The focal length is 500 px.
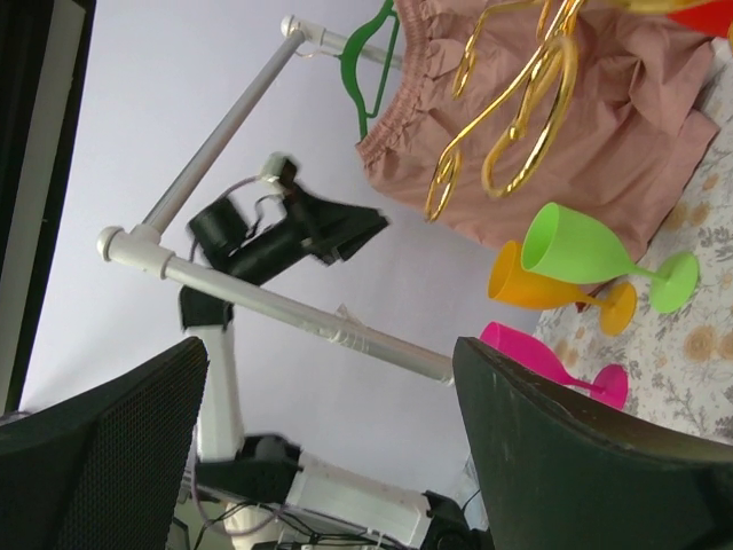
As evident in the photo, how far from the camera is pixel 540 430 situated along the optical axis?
0.291ft

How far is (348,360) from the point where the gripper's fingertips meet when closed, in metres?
0.83

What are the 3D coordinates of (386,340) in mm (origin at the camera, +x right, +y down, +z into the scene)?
(16, 55, 415)

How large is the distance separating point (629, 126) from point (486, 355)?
0.73 metres

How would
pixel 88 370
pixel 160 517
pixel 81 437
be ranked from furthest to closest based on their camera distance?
1. pixel 88 370
2. pixel 160 517
3. pixel 81 437

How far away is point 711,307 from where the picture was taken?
0.53m

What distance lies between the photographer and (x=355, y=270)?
932 mm

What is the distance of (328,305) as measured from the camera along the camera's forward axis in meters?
0.94

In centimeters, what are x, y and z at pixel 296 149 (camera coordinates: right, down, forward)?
(-12.9, -22.7, 89.5)

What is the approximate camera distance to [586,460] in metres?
0.07

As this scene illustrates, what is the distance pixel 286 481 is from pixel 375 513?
12.8 cm

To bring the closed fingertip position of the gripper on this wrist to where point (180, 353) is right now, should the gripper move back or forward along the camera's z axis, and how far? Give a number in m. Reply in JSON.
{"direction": "back", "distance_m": 0.027}

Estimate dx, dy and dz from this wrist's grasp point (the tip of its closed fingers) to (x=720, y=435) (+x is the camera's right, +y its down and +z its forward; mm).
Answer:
(329, 125, 314)

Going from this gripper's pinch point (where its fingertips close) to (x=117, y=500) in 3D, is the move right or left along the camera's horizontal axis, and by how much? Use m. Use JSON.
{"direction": "left", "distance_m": 0.033}

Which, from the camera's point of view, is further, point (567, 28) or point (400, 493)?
point (400, 493)

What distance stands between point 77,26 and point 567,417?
9.242ft

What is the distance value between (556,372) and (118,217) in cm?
80.6

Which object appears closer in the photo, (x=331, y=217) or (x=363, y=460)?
(x=331, y=217)

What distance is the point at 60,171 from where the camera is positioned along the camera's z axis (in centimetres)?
236.4

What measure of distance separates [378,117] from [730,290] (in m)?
0.51

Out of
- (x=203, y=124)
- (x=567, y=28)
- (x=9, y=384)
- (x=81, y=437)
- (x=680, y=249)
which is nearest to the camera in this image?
(x=81, y=437)

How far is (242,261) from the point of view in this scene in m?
0.62

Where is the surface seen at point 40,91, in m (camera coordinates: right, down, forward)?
(-1.569, -0.886, 2.273)

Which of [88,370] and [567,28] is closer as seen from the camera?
[567,28]

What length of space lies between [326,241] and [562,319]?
0.45 metres

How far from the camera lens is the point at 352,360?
96.6 cm

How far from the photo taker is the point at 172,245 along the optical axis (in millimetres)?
934
